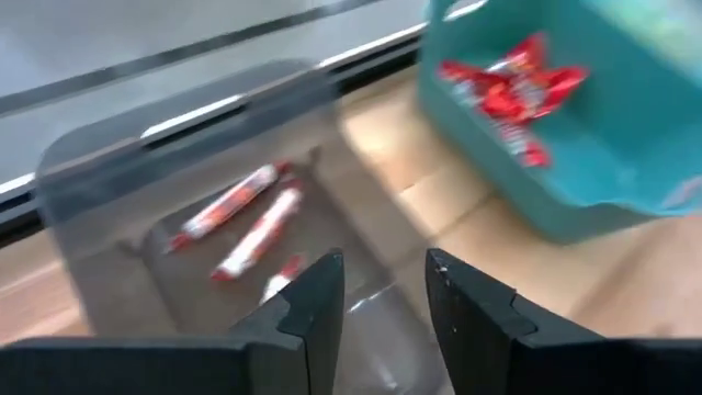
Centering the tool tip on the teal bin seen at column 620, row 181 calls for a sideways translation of 20.8 centimetres to the right.
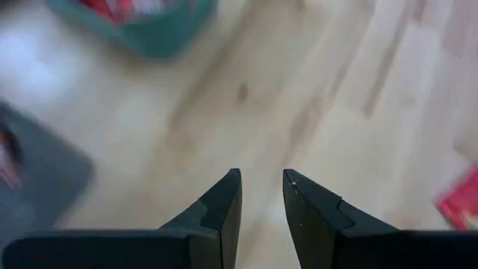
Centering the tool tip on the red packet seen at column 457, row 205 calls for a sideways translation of 19.0 centimetres to the right.
